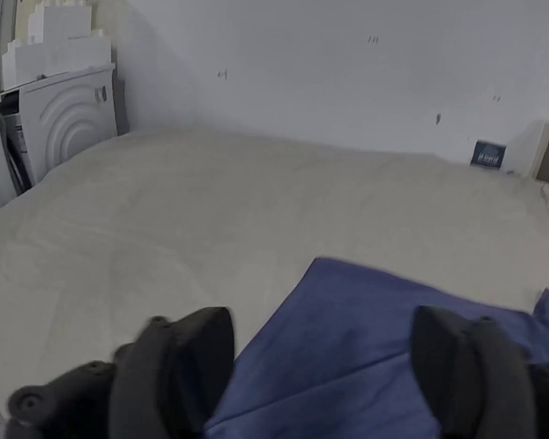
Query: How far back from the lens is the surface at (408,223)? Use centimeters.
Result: 58.2
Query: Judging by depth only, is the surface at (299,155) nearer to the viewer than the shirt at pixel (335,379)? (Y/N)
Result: N
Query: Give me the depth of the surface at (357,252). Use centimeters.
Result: 50.1
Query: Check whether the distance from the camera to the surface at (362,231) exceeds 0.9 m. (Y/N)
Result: N
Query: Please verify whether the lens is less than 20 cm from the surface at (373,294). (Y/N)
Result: N
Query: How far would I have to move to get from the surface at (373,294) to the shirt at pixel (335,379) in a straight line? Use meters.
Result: 0.163
